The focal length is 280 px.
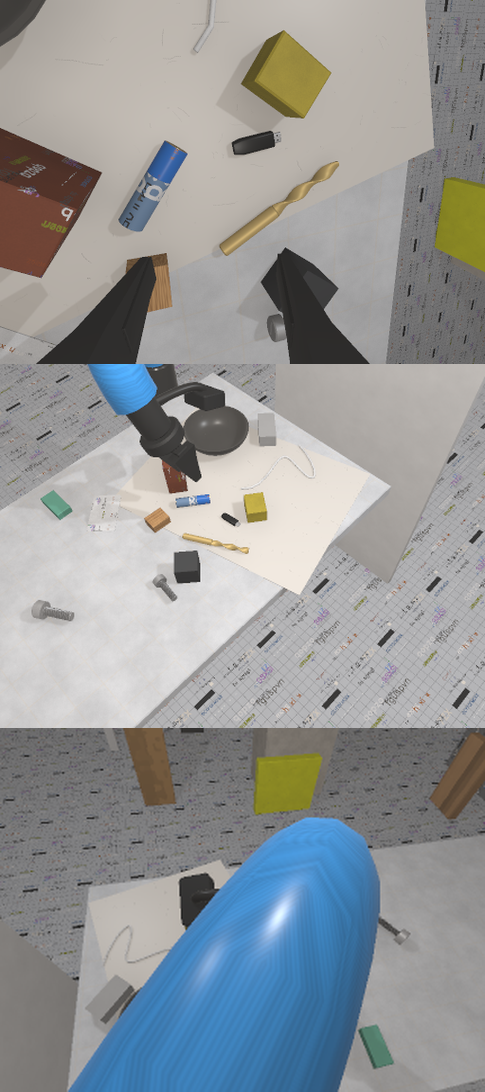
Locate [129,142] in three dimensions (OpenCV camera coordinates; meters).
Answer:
(-0.079, -0.027, 0.193)

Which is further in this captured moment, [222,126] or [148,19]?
[222,126]

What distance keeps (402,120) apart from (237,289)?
0.221 metres

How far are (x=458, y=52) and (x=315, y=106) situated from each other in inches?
53.15

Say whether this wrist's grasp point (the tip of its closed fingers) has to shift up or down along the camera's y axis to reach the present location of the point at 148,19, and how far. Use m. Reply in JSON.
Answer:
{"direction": "up", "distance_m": 0.139}

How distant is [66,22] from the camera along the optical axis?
0.165 m

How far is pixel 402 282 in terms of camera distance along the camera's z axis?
1.432 m

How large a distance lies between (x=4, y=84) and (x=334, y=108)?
0.231 meters

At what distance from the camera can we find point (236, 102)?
20.9 cm

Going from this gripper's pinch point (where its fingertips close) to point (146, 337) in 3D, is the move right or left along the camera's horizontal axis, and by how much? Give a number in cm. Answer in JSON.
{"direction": "left", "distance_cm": 7.1}

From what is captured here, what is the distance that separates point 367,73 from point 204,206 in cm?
18.0

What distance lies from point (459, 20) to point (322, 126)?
1.352 metres

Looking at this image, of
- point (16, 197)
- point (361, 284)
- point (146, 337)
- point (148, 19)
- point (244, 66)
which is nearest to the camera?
point (16, 197)

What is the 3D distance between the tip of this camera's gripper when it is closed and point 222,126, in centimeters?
12.4

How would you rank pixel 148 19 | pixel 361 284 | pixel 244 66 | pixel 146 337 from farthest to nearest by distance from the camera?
1. pixel 361 284
2. pixel 146 337
3. pixel 244 66
4. pixel 148 19

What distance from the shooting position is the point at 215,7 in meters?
0.186

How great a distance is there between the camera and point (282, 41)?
0.581 feet

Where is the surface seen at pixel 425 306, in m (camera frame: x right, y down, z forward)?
(1.027, 0.698, 1.551)

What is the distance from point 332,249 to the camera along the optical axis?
0.278m

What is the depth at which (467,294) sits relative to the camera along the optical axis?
1650 mm

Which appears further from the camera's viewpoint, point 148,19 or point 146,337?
point 146,337

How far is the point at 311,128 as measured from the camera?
0.770 feet

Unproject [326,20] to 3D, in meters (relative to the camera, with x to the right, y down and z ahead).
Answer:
(0.066, -0.126, 0.215)

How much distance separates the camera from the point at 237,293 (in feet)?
0.837

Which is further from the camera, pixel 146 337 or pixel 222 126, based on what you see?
pixel 146 337

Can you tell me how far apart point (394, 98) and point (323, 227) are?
0.136 metres

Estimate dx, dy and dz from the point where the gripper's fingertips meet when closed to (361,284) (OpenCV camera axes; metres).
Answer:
(0.142, 0.079, 0.191)
